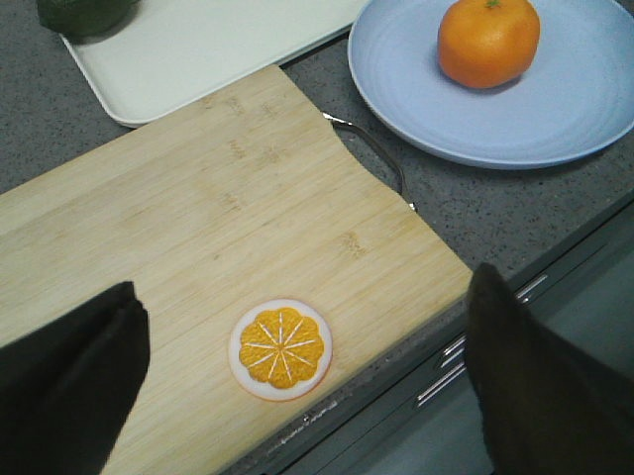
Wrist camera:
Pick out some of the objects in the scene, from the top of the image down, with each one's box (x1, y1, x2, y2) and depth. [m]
- blue plate: [348, 0, 634, 169]; 0.383 m
- orange fruit: [437, 0, 540, 88]; 0.343 m
- white tray: [62, 0, 366, 128]; 0.429 m
- wooden cutting board: [0, 66, 471, 475]; 0.331 m
- orange slice coaster: [229, 299, 332, 401]; 0.271 m

